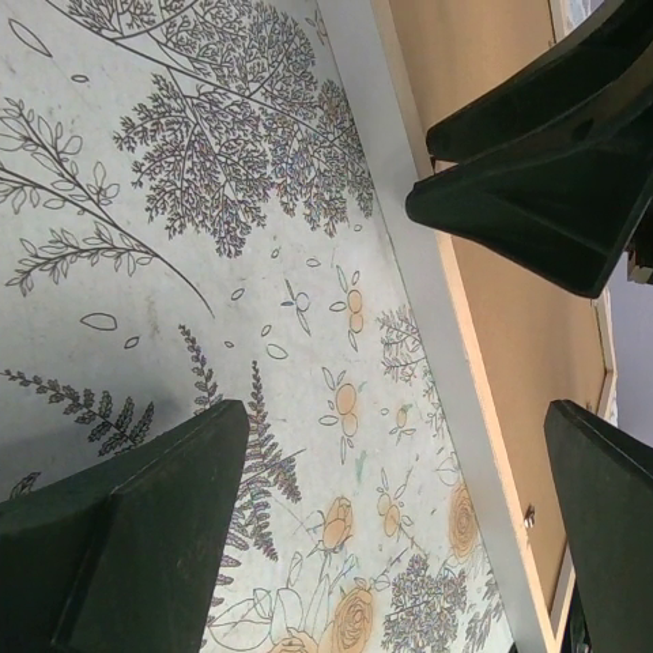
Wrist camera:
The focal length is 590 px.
Euclidean distance to the floral cloth located at (109, 250) from fingertips: 77mm
